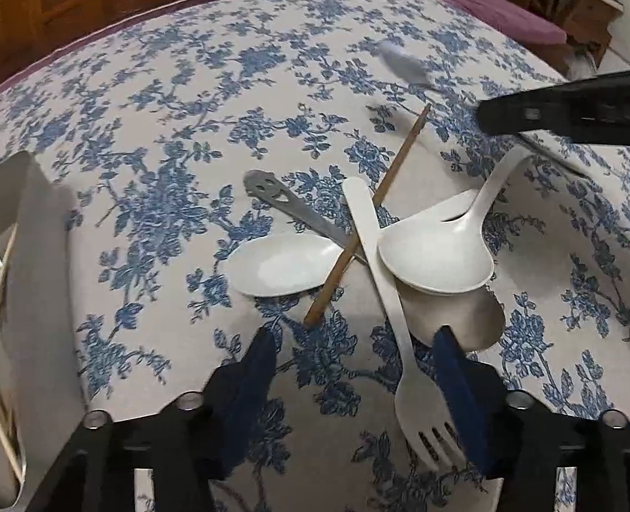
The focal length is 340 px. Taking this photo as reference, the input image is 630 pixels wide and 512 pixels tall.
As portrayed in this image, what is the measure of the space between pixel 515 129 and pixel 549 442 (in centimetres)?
13.5

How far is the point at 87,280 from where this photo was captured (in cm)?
17.1

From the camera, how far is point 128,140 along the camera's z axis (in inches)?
9.29

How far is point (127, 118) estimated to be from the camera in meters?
0.254

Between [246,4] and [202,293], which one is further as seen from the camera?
[246,4]

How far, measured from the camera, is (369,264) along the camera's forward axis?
17.0 cm

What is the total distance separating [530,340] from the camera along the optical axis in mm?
146

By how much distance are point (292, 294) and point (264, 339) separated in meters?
0.058

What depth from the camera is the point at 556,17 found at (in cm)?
74.9

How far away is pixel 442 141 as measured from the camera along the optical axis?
0.740 feet

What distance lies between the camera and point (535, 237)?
0.591ft

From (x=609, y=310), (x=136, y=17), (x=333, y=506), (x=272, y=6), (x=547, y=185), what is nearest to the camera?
(x=333, y=506)

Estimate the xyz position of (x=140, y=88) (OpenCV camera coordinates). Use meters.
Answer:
(-0.179, -0.163, 0.281)

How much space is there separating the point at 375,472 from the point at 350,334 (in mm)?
64

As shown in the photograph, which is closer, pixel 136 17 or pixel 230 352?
pixel 230 352

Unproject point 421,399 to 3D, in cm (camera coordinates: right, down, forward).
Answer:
(4.5, 6.3, 13.5)

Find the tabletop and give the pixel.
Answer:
[160,119]

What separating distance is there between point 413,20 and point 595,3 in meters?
1.260
